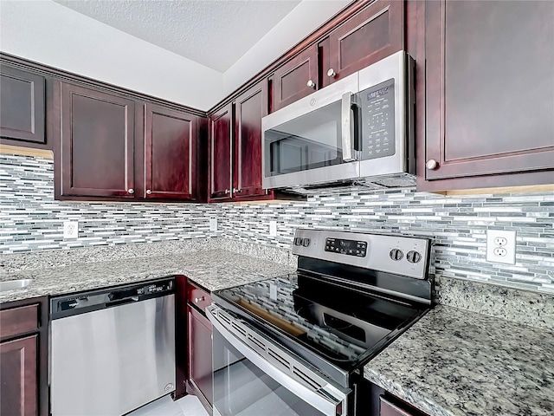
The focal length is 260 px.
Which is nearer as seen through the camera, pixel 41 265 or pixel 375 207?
pixel 375 207

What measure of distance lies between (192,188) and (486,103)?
6.14 feet

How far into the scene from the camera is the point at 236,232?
7.70ft

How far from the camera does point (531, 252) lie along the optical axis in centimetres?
88

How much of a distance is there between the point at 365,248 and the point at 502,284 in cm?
50

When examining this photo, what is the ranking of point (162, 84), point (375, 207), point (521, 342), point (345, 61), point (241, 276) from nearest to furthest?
point (521, 342)
point (345, 61)
point (375, 207)
point (241, 276)
point (162, 84)

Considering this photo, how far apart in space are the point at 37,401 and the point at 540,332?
2.13 metres

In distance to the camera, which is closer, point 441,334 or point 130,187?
point 441,334

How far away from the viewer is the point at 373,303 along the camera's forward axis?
1118 mm

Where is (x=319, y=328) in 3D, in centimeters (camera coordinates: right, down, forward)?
(15, 41, 89)

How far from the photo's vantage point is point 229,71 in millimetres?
2508

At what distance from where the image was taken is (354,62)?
105cm

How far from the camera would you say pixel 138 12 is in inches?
71.4

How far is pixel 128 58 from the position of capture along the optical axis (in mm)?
2078

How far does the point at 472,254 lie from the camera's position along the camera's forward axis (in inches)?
39.4

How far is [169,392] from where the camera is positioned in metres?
1.67

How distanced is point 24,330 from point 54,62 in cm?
170

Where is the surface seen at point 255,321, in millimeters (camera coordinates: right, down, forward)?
(-78, 419, 964)

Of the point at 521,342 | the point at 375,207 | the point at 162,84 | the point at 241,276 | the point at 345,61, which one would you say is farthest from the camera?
the point at 162,84

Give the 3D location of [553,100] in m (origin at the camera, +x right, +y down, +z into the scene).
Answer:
(0.67, -0.26, 0.64)

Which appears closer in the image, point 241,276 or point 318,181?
point 318,181

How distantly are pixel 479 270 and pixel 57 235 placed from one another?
2.37 metres

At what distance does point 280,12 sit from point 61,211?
6.70 ft
